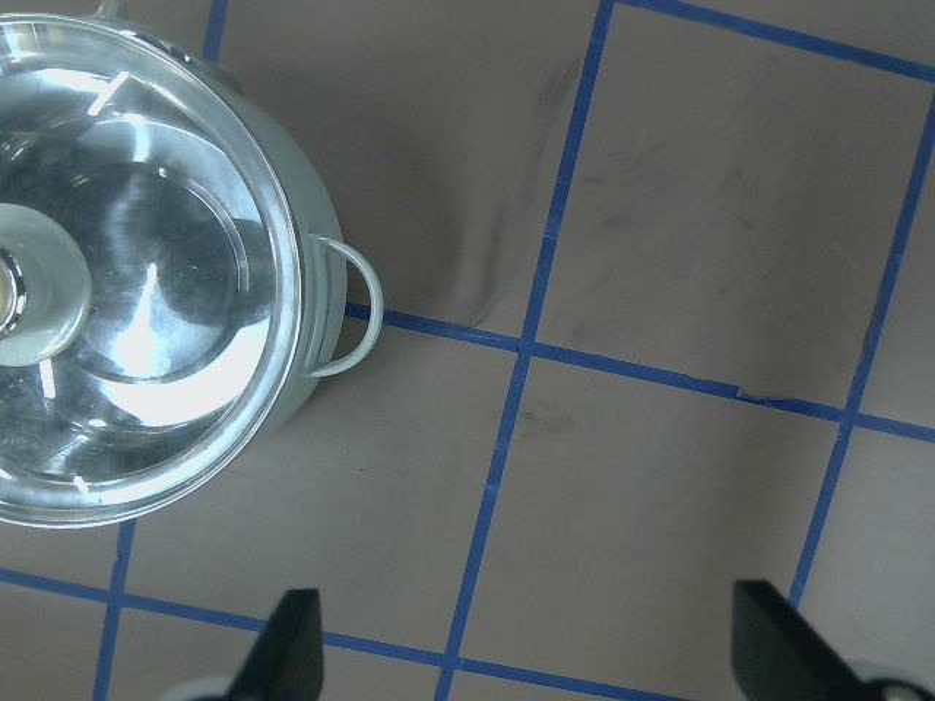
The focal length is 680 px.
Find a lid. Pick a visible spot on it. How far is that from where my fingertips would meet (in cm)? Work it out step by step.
Where the fingertips would meet: pixel (522, 599), depth ≈ 16.0 cm
Lid: pixel (148, 307), depth ≈ 38.1 cm
Ahead = object depth - fingertip depth = 38.1 - 16.0 = 22.1 cm
Right of the fingertips ≈ -19.6 cm
Down from the fingertips ≈ -8.2 cm
Straight-line distance = sqrt(ahead^2 + right^2 + down^2) = sqrt(22.1^2 + (-19.6)^2 + (-8.2)^2) = 30.7 cm
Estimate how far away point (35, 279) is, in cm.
26.7
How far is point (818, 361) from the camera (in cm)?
47.2
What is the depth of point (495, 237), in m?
0.45
